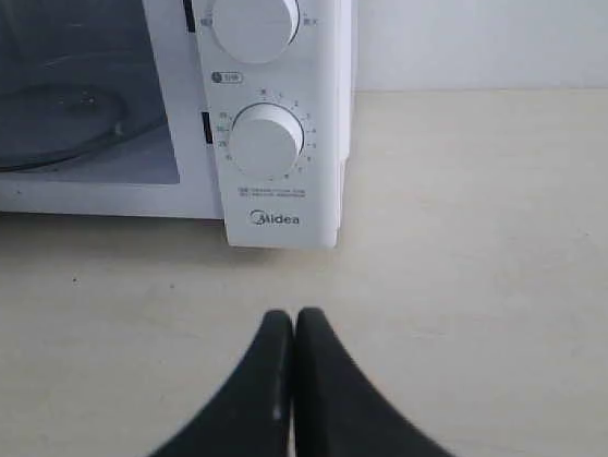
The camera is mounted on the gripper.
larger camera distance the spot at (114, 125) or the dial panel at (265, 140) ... The spot at (114, 125)
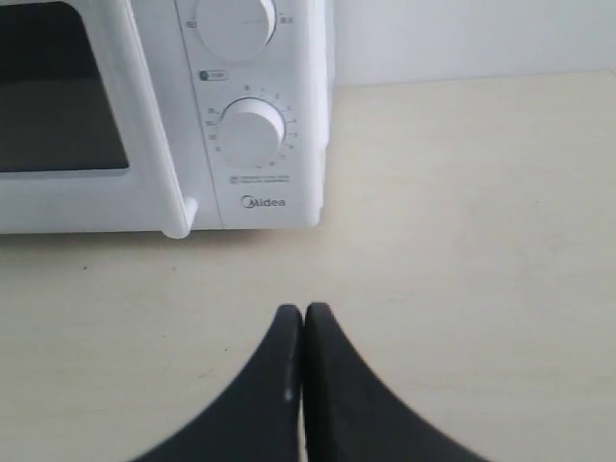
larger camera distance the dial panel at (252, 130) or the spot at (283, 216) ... The spot at (283, 216)
